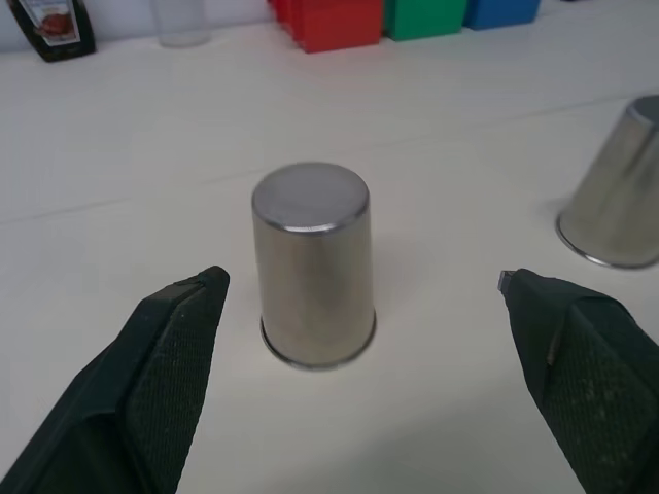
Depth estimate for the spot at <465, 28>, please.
The camera is separated from the spot at <465, 28> by 0.557m.

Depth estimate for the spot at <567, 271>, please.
The camera is separated from the spot at <567, 271> by 0.238m.

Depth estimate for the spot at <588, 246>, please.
The camera is separated from the spot at <588, 246> by 0.246m.

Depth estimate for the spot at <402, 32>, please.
The camera is separated from the spot at <402, 32> by 0.513m.

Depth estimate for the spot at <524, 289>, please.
The camera is separated from the spot at <524, 289> by 0.087m.

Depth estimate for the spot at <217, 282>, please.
The camera is separated from the spot at <217, 282> by 0.098m.

